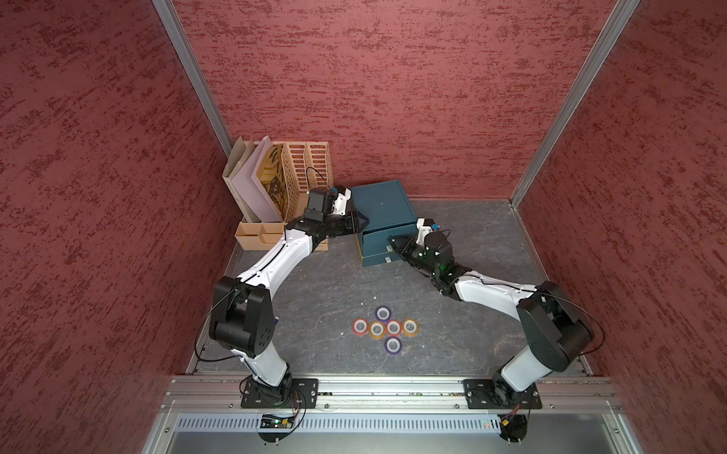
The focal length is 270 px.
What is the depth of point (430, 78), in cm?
86.3
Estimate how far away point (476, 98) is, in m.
0.91
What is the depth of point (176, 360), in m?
0.79
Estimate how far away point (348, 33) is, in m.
0.77
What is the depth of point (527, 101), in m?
0.92
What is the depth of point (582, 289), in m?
0.88
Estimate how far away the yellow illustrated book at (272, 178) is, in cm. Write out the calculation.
Endpoints: (269, 148), (275, 209)
Real size ≈ 22.4 cm
Size in the image = √((275 - 269)² + (209 - 148)²) = 61 px
Depth = focal length · real size / size in the image = 270 · 22.4 / 61 = 99.1 cm
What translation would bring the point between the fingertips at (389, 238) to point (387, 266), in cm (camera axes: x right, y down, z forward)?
0.0, 11.0, 14.0
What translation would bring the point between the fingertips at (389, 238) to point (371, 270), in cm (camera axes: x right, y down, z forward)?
-5.8, 12.5, 13.0
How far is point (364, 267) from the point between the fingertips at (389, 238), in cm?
19.3
